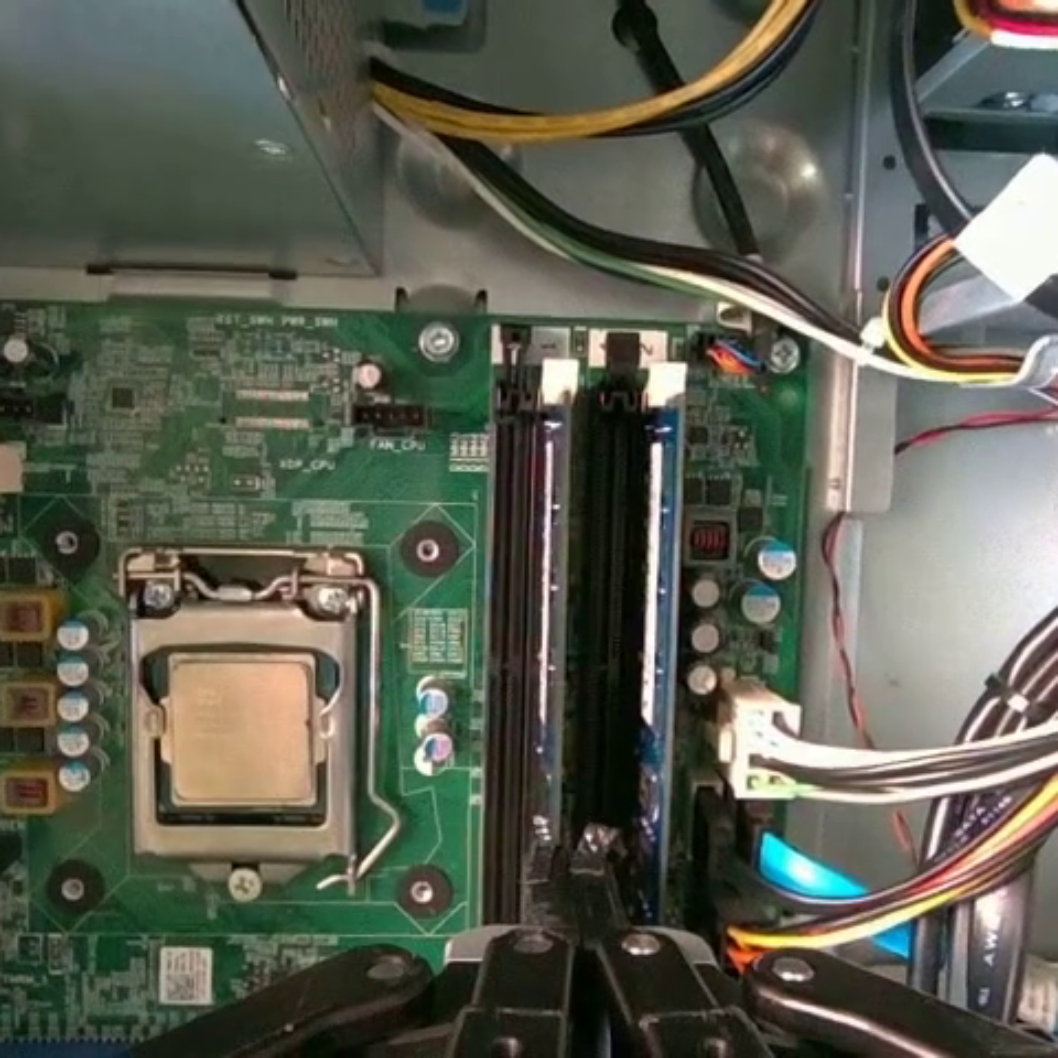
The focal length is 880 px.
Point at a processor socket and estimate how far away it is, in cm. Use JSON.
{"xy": [243, 730], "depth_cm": 18.1}
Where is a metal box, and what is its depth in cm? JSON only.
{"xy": [78, 131], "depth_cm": 10.9}
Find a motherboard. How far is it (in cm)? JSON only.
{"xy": [9, 400], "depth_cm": 17.9}
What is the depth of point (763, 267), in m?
0.179
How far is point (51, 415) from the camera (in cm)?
18.0
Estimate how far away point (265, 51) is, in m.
0.087
